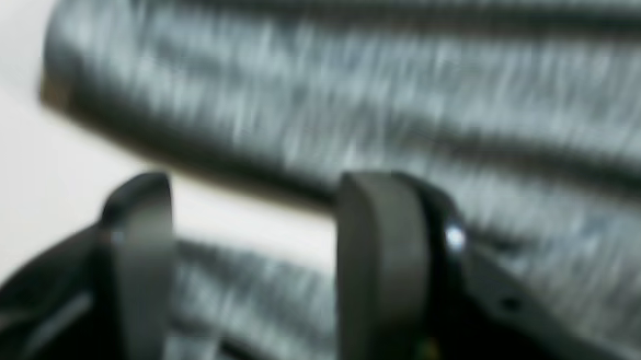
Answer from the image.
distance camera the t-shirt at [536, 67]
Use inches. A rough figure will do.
Somewhere near 9 in.
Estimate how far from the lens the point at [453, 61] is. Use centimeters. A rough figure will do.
Roughly 22 cm from the viewpoint.
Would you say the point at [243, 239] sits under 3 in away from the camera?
No.
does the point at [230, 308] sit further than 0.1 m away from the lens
Yes.
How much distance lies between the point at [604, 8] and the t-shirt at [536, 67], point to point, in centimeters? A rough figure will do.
I get 4 cm.
